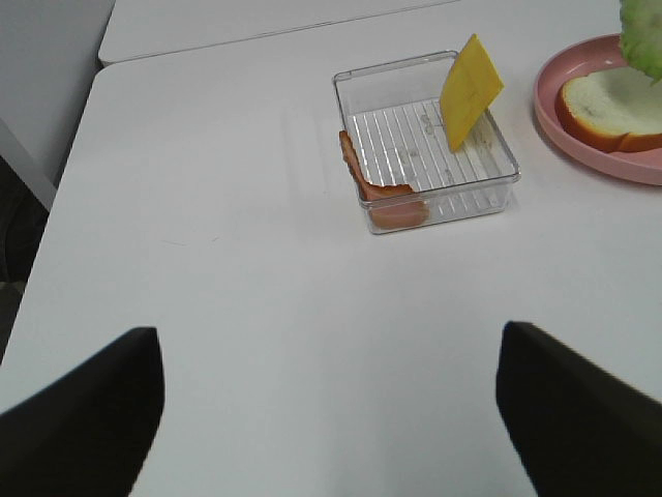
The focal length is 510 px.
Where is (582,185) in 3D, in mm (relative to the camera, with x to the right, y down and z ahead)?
(225, -35, 457)

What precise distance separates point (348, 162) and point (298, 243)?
0.09 m

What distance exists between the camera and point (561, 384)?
3.67 inches

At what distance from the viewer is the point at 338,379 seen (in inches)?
14.59

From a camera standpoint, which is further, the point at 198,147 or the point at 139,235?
the point at 198,147

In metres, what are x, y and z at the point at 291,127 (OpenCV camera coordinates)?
(-0.042, -0.108, 0.563)

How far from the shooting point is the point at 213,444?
35.3 cm

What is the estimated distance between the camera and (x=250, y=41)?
0.69 meters

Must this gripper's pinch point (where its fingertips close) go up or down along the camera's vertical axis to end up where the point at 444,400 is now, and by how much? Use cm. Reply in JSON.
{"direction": "down", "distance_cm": 8.8}

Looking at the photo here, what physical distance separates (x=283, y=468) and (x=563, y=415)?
0.929ft

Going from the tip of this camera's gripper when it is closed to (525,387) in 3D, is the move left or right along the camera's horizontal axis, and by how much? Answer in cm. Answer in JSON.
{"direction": "right", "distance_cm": 4.1}

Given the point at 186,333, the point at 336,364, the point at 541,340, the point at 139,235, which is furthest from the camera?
the point at 139,235

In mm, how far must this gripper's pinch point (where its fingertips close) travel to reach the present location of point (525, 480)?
259

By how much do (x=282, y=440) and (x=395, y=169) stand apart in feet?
0.89

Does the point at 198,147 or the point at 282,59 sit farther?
the point at 282,59

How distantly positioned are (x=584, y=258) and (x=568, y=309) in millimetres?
52

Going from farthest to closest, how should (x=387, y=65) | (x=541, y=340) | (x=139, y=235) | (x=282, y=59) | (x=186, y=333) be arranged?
(x=282, y=59), (x=387, y=65), (x=139, y=235), (x=186, y=333), (x=541, y=340)

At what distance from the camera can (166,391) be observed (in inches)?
15.07

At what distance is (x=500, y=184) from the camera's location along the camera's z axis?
0.42 m

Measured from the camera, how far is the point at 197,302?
0.43m

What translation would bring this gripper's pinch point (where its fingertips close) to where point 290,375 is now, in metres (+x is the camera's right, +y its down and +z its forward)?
(-0.029, 0.079, 0.257)

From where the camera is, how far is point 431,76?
0.54 meters

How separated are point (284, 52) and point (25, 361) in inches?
17.89

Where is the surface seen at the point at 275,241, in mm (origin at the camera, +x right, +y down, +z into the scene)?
(-49, 15, 462)

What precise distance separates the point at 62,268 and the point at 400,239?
0.31 meters

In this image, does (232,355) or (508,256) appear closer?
(232,355)

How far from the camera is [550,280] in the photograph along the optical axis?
40.1cm
